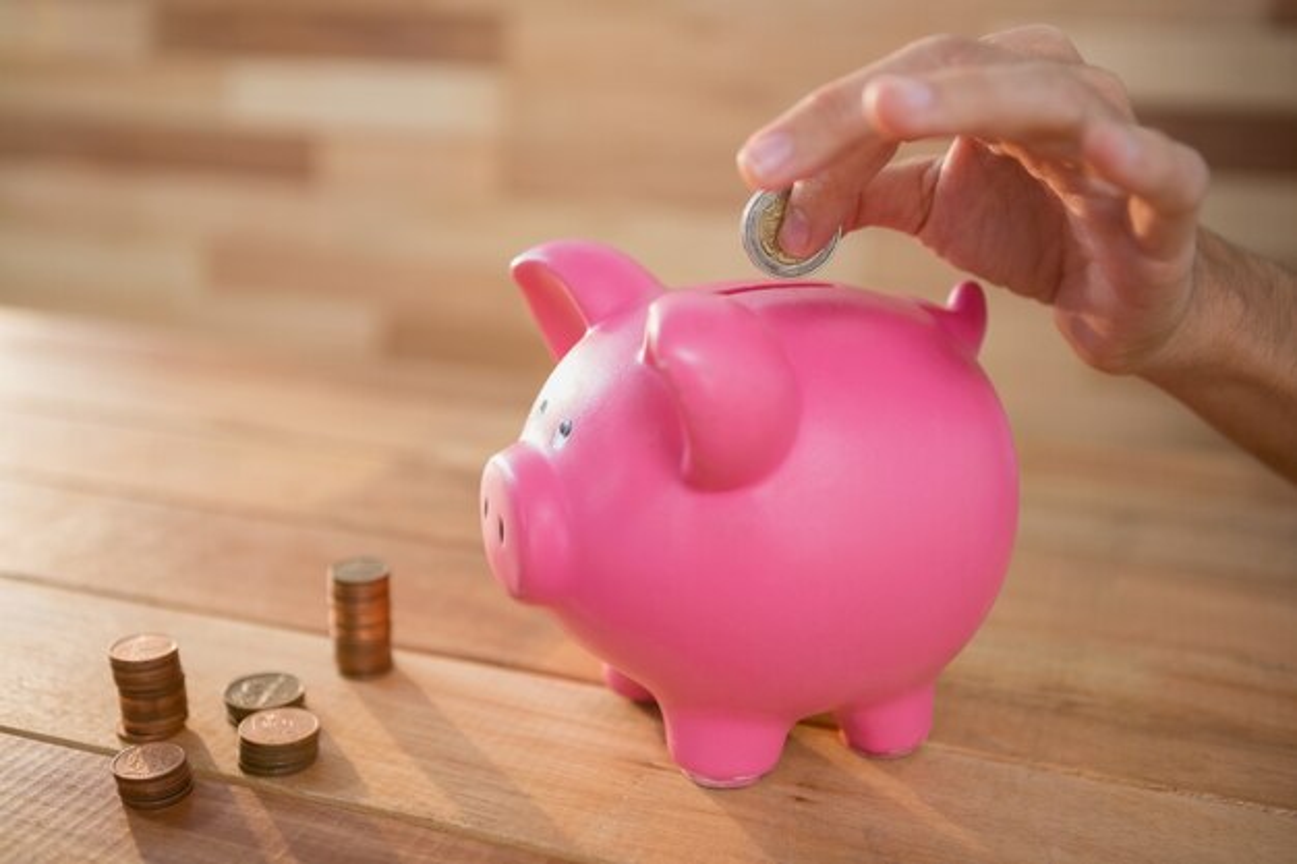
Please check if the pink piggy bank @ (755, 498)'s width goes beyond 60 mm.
Yes.
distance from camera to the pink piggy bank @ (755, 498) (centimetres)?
50.4 cm.
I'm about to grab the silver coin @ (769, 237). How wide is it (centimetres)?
2.3 cm.
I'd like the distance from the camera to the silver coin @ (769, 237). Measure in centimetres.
54.5 cm.
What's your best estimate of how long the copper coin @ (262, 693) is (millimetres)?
20 mm.
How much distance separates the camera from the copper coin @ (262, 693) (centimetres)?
57.9 cm.
